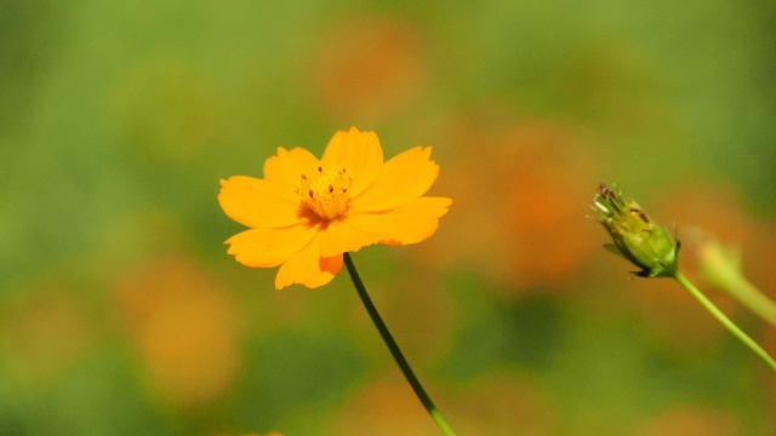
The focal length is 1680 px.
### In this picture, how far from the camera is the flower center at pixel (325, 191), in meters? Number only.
0.391

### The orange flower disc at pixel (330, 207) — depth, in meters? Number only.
0.393

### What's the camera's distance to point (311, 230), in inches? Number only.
15.3

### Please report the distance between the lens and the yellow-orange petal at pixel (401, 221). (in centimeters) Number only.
36.6

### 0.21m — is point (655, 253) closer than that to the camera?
nope

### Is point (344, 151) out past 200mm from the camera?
yep

